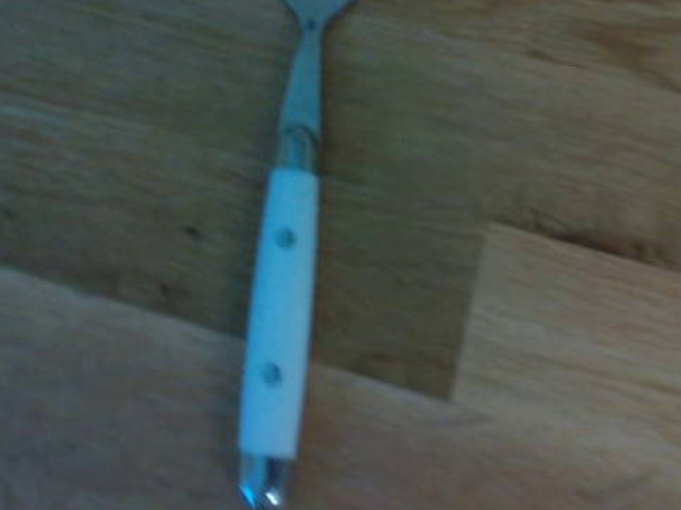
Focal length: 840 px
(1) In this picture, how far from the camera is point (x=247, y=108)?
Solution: 25 cm.
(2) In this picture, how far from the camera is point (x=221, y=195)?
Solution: 25 cm.
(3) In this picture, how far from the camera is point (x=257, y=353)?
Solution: 22 cm.
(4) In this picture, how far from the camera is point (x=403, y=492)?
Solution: 23 cm.
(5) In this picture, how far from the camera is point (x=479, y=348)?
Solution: 24 cm.
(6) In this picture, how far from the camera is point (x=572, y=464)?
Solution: 23 cm.
